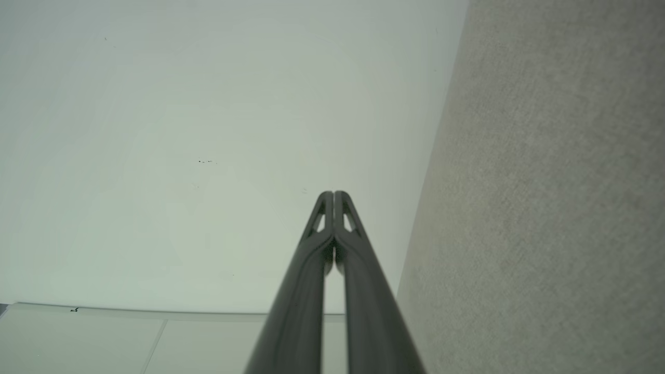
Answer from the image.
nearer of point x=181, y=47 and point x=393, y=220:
point x=181, y=47
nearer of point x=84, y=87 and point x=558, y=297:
point x=558, y=297
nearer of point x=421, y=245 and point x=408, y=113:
point x=421, y=245
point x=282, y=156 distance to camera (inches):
25.2
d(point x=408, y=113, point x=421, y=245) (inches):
11.9
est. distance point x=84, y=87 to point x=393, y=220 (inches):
33.0
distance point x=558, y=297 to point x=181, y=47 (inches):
26.5
